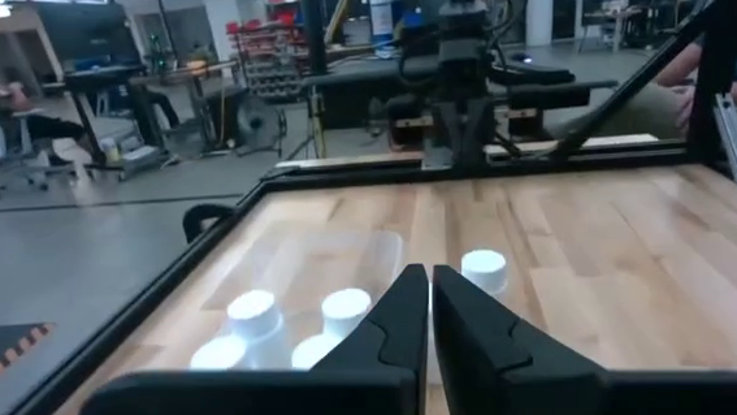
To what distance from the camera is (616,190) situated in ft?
1.99

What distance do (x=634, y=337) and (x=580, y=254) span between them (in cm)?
14.0

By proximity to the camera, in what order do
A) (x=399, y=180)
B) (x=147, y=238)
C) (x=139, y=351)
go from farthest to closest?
1. (x=147, y=238)
2. (x=399, y=180)
3. (x=139, y=351)

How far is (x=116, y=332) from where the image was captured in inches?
16.48

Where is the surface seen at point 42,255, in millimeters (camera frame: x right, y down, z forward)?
(-1844, 273, 2466)

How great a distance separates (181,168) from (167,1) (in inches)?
61.47

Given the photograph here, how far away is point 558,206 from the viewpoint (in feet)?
1.92

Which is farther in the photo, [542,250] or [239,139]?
[239,139]

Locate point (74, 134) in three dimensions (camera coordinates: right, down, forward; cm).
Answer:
(-248.5, -61.7, 368.0)

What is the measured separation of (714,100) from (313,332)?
0.66m

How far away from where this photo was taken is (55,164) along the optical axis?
12.387ft

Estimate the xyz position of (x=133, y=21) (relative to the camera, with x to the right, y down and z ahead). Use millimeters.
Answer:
(-2064, -1636, 3793)

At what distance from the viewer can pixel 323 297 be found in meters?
0.45

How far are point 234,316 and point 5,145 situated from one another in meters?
4.45

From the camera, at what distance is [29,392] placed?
349 mm

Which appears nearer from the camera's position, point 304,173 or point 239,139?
point 304,173

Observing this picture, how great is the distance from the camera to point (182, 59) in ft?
13.08

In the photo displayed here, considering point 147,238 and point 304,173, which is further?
point 147,238

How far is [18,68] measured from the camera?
363.6 centimetres

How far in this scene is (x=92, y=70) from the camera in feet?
11.46

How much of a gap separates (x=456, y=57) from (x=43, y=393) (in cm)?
51.7

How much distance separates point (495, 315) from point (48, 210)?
3.87 meters

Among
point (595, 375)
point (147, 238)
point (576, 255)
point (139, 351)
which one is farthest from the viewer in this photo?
point (147, 238)
